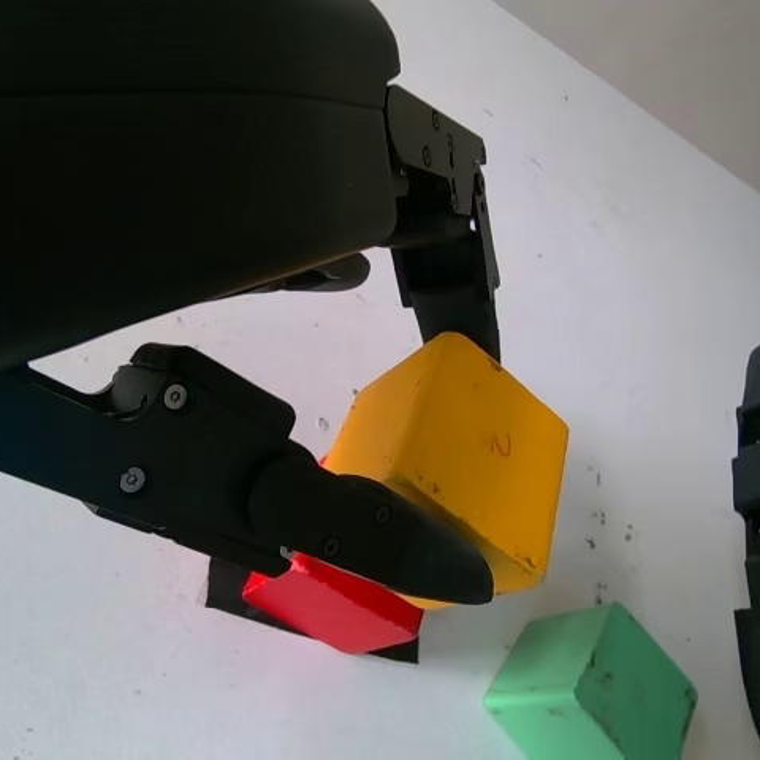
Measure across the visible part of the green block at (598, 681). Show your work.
Actual size ~ 6.6 cm
Opposite edges: (494, 681), (689, 681)
Size in pixels = 689 - 494 = 195 px
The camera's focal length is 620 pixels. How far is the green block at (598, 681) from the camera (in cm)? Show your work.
Distance from the camera = focal length * actual size / size in pixels = 620 * 6.6 / 195 = 21.0 cm
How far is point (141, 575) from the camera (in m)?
0.196
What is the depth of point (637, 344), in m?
0.367
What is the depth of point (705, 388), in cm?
38.1
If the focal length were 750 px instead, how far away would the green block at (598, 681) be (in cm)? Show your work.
Distance from the camera = focal length * actual size / size in pixels = 750 * 6.6 / 195 = 25.4 cm
